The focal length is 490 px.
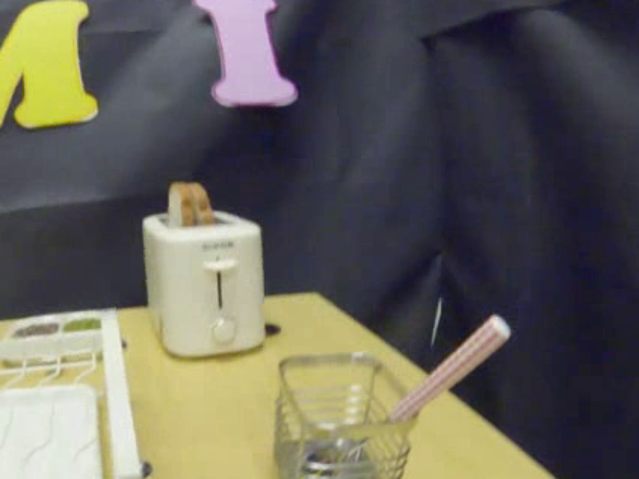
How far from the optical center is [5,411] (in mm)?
343

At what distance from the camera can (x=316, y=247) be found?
0.961 m

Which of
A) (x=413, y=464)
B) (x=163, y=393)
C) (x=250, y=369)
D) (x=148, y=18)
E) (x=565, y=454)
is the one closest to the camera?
(x=413, y=464)

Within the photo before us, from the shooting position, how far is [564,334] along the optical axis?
0.743m

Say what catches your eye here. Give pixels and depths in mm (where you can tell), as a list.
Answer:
- spoon (450,370): 240 mm
- wire basket (337,443)
- white toaster (206,283): 523 mm

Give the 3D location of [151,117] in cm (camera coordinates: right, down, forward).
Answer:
(-27.4, -26.0, 80.9)

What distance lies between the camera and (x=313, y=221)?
0.956 metres

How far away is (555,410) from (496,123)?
0.588 meters

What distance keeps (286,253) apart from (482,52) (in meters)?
0.639

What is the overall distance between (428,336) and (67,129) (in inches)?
35.08

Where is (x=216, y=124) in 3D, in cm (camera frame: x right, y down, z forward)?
(-17.0, -24.6, 86.3)

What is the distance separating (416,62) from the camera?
3.374 ft

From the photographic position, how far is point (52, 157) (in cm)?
73.6

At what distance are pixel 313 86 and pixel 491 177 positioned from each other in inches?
15.41

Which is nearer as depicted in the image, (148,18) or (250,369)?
(250,369)

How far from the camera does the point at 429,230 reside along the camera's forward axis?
1063mm

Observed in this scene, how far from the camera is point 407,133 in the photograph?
1.022m

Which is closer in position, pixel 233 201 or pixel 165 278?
pixel 165 278
